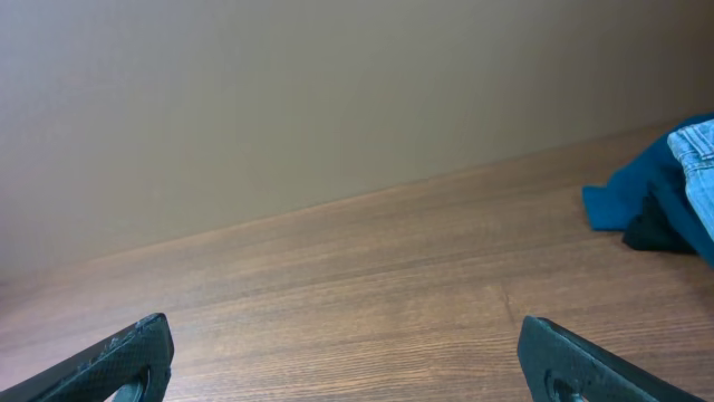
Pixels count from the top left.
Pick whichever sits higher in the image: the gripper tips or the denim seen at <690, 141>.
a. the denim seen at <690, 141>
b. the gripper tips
a
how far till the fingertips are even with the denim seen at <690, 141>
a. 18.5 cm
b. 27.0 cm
b
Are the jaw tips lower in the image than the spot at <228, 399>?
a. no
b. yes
a
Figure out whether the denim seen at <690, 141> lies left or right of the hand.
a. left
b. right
b
